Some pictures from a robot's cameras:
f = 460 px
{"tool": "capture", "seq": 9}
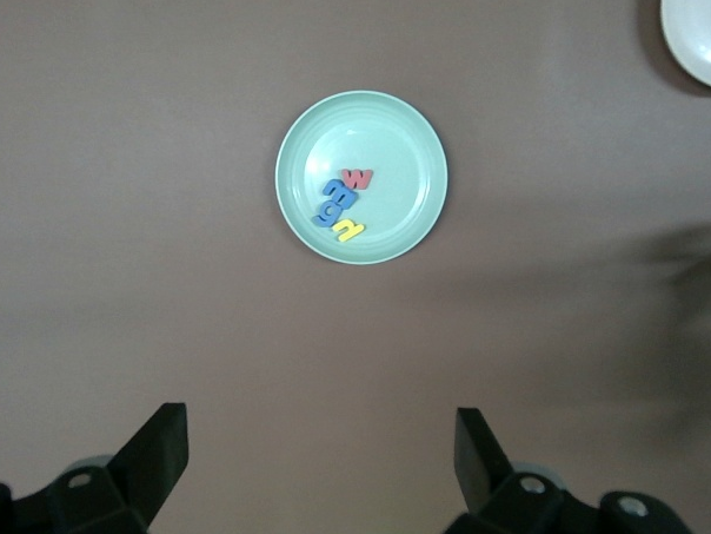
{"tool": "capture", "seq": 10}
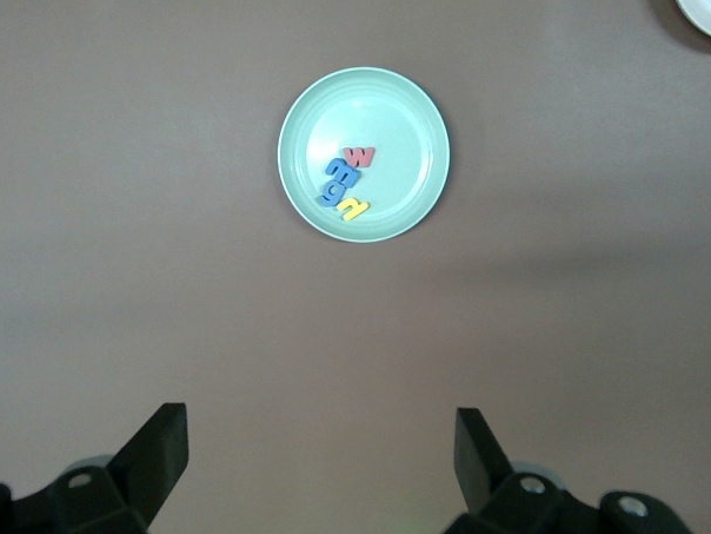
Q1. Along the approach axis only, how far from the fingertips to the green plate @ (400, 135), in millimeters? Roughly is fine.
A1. 392

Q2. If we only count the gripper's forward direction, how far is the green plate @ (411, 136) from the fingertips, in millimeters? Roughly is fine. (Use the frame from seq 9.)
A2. 384

